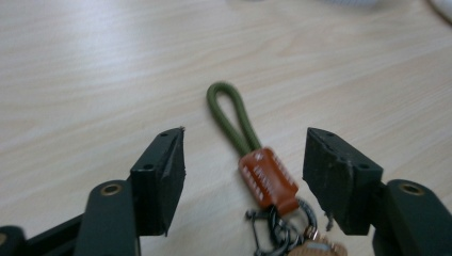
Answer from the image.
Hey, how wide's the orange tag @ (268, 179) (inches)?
0.9in
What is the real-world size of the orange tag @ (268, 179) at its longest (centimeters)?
3.8cm
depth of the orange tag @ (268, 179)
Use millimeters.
127mm
